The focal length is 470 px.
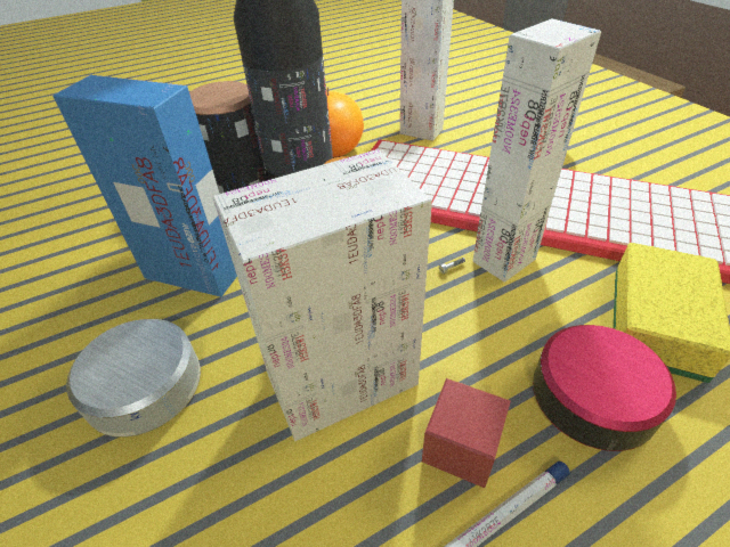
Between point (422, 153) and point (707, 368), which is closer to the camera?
point (707, 368)

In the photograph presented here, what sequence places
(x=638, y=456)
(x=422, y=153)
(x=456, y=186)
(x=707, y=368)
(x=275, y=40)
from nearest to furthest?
(x=638, y=456), (x=707, y=368), (x=275, y=40), (x=456, y=186), (x=422, y=153)

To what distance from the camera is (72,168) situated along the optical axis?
605mm

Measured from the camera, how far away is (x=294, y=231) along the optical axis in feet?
0.735

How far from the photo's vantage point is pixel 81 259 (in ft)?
1.558

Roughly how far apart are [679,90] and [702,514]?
8.146 feet

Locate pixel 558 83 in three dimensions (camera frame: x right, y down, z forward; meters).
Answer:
(0.126, -0.124, 0.309)

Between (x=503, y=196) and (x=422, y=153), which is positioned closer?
(x=503, y=196)

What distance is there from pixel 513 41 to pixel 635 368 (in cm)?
23.2

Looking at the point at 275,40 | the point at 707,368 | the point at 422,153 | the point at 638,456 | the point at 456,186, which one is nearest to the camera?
the point at 638,456

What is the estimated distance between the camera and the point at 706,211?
0.466m

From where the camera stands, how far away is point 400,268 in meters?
0.262

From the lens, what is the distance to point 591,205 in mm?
480

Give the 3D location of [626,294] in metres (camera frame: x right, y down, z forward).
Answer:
(0.204, 0.016, 0.369)

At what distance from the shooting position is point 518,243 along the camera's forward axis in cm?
40.3

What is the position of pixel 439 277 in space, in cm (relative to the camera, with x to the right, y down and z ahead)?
(6.9, 0.4, 43.7)

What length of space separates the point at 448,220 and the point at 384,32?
2.056 feet

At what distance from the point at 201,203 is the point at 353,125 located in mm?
248

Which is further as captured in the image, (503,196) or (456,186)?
(456,186)

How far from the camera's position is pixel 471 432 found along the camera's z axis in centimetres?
28.2

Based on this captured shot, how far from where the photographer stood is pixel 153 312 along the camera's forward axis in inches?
16.49

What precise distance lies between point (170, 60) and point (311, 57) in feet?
1.895

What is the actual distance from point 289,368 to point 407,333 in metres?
0.080
